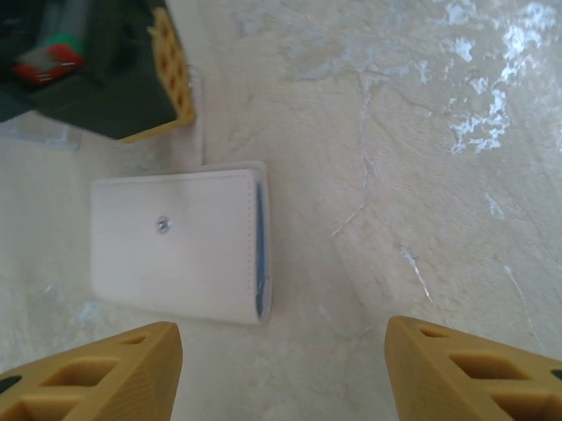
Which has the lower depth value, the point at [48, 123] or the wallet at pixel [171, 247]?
the wallet at pixel [171, 247]
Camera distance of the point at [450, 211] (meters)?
0.141 meters
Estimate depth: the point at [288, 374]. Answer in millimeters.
169 millimeters
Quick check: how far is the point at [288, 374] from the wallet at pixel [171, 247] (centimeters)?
8.6 centimeters
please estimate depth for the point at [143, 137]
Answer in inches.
6.6 inches
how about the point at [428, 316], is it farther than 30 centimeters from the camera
no
